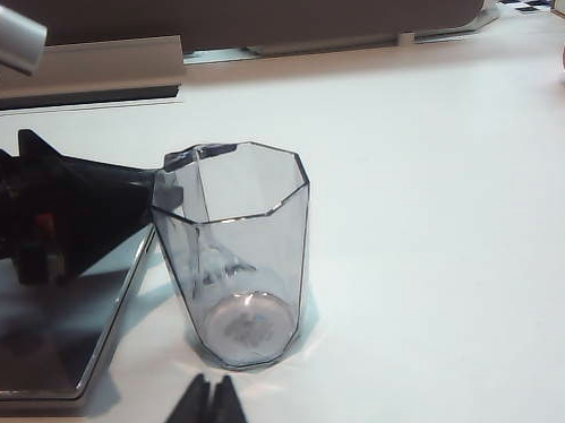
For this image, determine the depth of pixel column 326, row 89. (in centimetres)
62.9cm
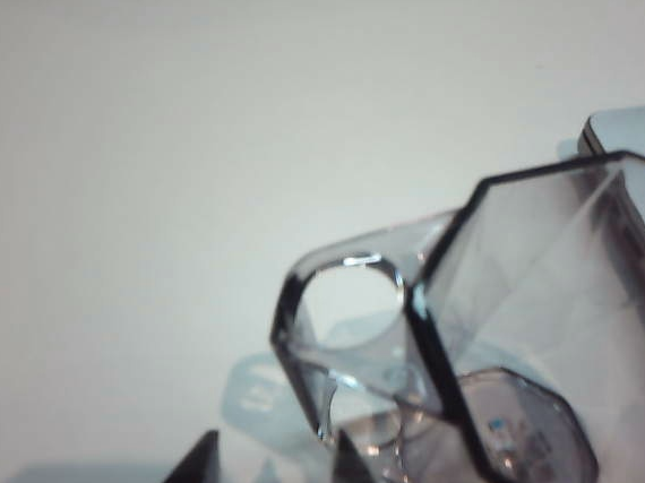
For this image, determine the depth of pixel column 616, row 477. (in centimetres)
16.5cm
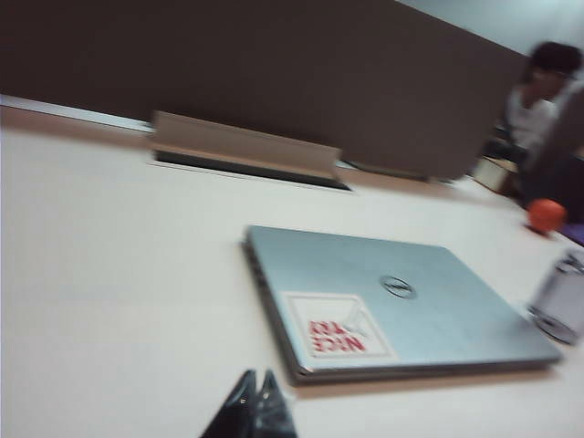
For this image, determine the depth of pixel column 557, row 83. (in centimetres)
216.8cm
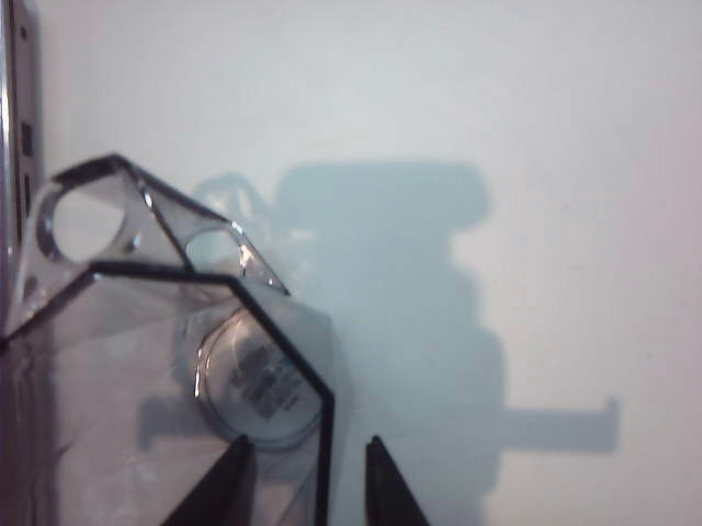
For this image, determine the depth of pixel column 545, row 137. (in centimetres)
20.0cm
